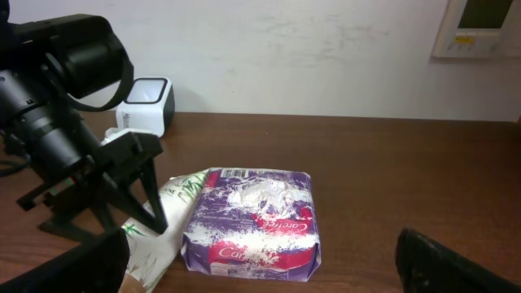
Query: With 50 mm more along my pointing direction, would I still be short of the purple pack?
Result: yes
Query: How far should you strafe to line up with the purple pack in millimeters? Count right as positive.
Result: -8
